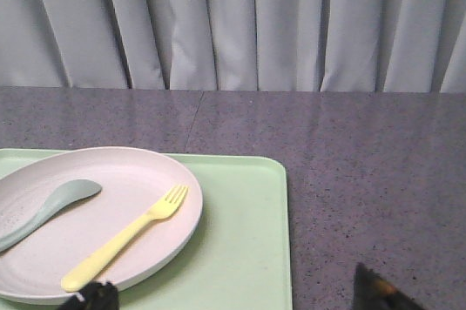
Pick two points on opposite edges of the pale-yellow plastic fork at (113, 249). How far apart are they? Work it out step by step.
True span ~ 15.5 cm
Endpoints: (64, 289), (188, 188)
Span in the image = sqrt((188 - 64)**2 + (289 - 188)**2) = 160 px
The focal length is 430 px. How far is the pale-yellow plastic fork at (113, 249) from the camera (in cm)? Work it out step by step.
Depth = focal length * true span / span in the image = 430 * 15.5 / 160 = 41.7 cm
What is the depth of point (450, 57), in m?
0.679
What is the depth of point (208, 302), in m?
0.350
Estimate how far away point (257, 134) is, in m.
0.597
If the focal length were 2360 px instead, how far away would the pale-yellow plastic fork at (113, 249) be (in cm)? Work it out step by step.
Depth = focal length * true span / span in the image = 2360 * 15.5 / 160 = 228.6 cm
